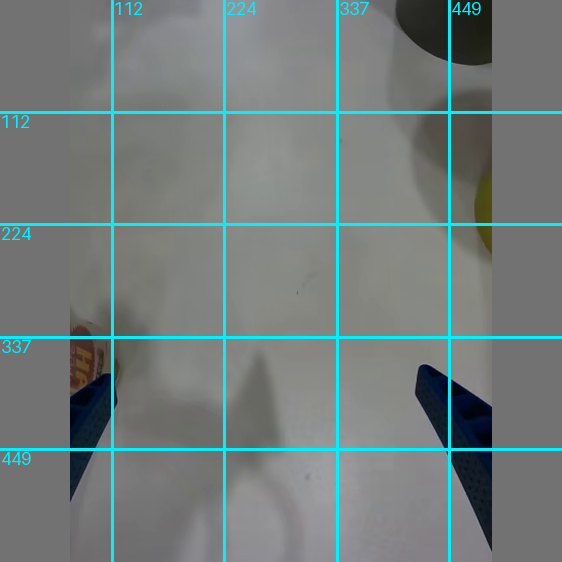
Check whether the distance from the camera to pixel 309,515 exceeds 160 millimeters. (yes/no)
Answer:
yes
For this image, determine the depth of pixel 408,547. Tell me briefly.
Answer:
Its depth is about 303 millimeters.
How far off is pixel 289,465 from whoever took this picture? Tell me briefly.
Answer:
310 millimeters or so.
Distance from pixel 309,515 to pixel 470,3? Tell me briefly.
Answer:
approx 499 millimeters
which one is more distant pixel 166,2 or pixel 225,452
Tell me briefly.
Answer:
Pixel 166,2 is more distant.
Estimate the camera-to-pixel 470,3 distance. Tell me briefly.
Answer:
It's roughly 408 millimeters from the lens.
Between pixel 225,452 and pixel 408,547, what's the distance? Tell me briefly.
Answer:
Around 150 millimeters, point to point.
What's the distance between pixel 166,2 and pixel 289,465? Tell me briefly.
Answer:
The distance is about 502 millimeters.
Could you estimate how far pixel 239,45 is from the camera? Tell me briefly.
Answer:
I'd estimate 441 millimeters.
